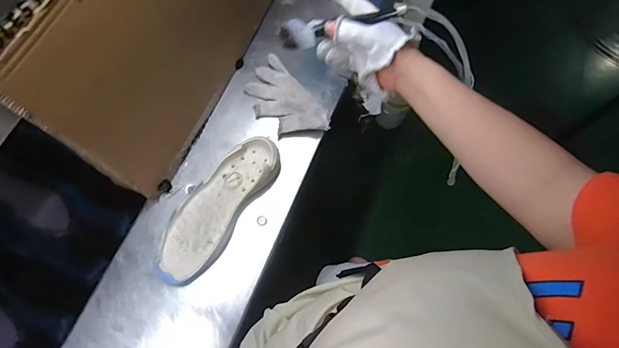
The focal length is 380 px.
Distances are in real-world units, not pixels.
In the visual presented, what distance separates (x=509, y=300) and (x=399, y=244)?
1.359 m

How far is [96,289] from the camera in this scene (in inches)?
24.29

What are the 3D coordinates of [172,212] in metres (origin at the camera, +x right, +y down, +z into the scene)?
(-0.237, 0.067, 0.659)

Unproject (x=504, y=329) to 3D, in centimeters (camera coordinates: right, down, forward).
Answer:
(10.3, 8.2, 20.1)

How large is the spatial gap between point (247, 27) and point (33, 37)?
1.644 ft

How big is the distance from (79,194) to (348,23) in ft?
1.850

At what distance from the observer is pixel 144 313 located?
0.611 meters

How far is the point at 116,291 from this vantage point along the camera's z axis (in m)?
0.617

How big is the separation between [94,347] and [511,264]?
61.6cm

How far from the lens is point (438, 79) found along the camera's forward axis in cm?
42.6

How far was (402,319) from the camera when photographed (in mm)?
245

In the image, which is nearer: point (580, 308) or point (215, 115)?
point (580, 308)

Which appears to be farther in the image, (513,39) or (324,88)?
(513,39)

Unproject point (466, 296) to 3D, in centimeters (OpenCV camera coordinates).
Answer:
(9.5, 7.4, 22.9)

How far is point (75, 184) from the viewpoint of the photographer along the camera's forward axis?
688 millimetres

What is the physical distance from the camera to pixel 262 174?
2.168ft

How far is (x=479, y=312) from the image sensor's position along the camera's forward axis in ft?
0.709

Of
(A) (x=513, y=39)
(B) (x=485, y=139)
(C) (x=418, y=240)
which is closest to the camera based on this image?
(B) (x=485, y=139)

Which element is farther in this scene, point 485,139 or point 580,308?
point 485,139

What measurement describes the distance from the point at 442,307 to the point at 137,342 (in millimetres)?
538

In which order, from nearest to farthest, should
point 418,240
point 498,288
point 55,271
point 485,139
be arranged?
1. point 498,288
2. point 485,139
3. point 55,271
4. point 418,240

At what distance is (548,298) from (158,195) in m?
0.611

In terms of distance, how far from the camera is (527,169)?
1.220 ft
